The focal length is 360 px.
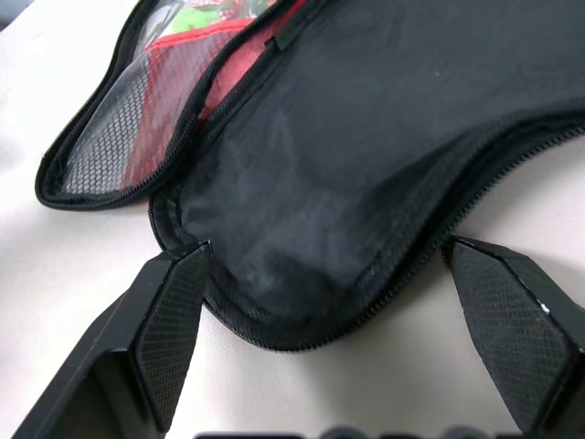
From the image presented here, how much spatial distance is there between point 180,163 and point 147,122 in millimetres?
45

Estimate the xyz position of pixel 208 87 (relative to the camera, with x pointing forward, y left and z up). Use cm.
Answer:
(18.4, 4.0, 6.8)

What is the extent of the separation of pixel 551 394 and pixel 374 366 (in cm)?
4.4

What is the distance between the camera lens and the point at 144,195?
0.569 ft

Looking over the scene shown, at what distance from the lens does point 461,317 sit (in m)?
0.10

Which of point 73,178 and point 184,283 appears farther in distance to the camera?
point 73,178

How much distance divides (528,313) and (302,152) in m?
0.09

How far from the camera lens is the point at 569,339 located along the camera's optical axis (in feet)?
0.19

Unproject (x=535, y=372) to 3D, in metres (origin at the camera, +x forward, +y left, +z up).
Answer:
(0.066, -0.046, -0.029)

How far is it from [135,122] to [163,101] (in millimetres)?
19

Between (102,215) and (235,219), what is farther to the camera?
(102,215)

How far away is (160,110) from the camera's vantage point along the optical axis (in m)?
0.19

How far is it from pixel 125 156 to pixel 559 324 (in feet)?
0.61

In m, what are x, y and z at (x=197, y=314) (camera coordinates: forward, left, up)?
(0.092, 0.023, -0.024)

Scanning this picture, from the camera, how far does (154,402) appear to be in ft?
0.22

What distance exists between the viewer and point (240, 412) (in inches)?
4.22

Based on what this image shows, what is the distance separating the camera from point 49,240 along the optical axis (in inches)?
7.59

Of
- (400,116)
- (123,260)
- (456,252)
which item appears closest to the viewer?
(456,252)

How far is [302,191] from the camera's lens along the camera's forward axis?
128mm

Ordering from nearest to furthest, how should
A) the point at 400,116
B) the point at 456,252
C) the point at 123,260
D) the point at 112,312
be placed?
the point at 112,312 → the point at 456,252 → the point at 400,116 → the point at 123,260

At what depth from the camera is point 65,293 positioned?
6.57 inches

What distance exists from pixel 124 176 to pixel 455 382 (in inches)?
6.54

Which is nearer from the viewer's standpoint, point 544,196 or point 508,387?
point 508,387
